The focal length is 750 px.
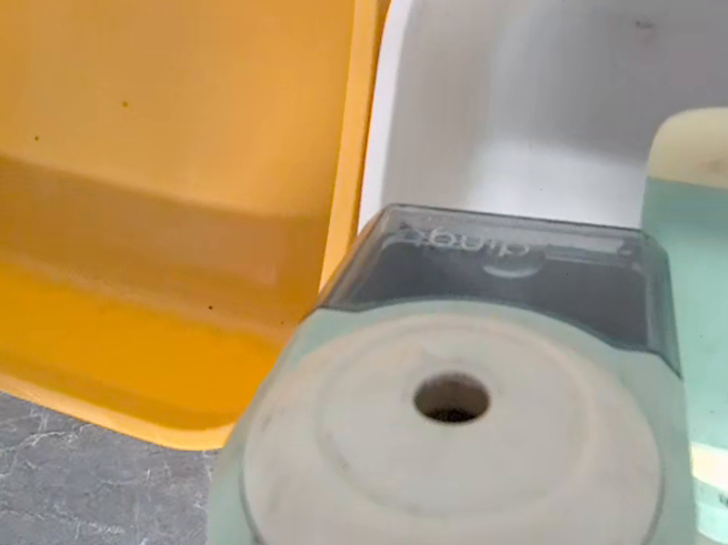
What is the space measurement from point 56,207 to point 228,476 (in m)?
0.257

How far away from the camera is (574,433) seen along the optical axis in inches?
2.95

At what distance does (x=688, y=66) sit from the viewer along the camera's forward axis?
8.20 inches

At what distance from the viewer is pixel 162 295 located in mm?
291

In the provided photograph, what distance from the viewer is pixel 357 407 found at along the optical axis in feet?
0.258

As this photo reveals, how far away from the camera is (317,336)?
87 mm

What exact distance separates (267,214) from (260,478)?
0.200 meters

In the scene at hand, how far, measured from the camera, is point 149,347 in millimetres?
261

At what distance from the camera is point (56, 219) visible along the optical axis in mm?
309

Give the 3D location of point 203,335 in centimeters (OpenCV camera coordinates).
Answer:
(-5.5, 2.0, 27.3)

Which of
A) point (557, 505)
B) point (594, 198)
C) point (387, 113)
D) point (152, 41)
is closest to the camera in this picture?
point (557, 505)

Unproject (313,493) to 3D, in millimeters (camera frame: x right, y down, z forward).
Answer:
(-4, 19, 73)

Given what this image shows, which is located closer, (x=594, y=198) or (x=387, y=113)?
(x=387, y=113)

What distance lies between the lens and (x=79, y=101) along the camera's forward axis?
297mm

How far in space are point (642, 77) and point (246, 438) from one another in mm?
180

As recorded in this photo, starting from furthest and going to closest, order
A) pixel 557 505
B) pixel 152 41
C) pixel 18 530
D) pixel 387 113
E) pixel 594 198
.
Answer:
1. pixel 18 530
2. pixel 152 41
3. pixel 594 198
4. pixel 387 113
5. pixel 557 505

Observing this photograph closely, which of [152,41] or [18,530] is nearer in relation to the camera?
[152,41]

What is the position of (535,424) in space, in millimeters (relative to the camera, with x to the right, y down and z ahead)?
(18, 14, 76)

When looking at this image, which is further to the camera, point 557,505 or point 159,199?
point 159,199

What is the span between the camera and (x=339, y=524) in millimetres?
71

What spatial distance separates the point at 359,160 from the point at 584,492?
0.131 m

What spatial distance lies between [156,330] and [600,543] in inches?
8.86

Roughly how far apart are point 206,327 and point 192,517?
0.074 meters
